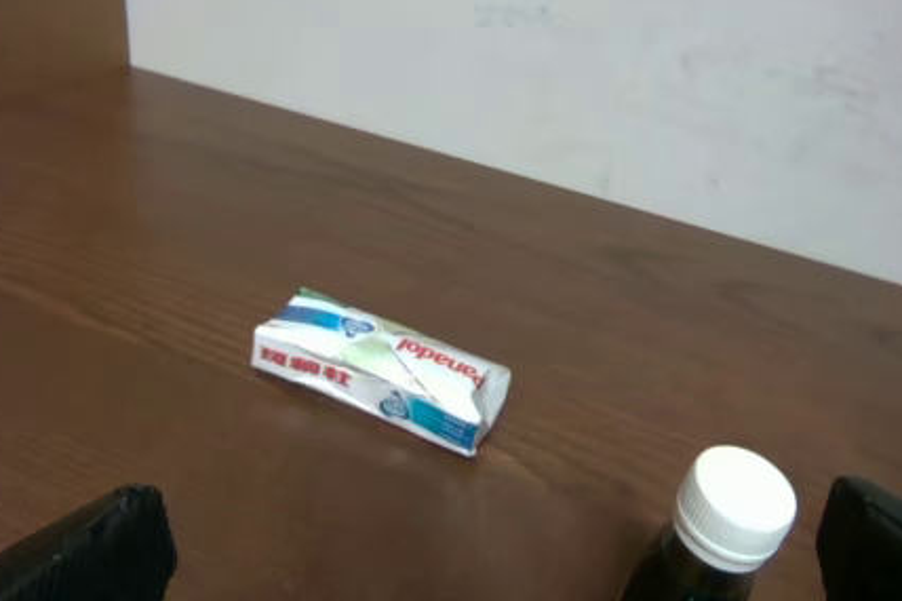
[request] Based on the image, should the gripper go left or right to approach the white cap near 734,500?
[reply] Right.
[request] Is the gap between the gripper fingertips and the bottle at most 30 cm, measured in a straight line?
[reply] Yes.
